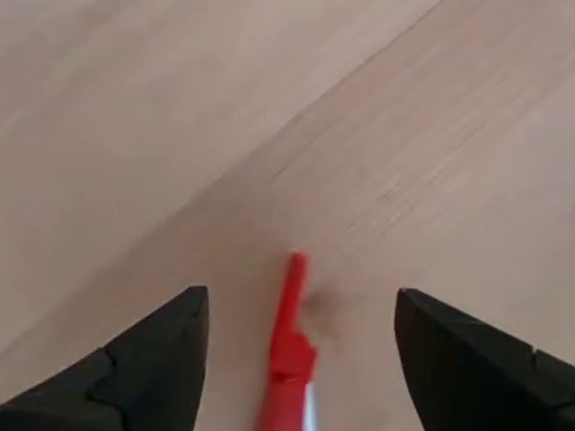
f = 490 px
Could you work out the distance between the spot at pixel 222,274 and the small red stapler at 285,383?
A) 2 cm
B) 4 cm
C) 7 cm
B
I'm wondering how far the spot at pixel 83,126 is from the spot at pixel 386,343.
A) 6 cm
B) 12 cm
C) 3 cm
B
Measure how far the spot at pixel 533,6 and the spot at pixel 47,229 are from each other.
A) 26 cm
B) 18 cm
B
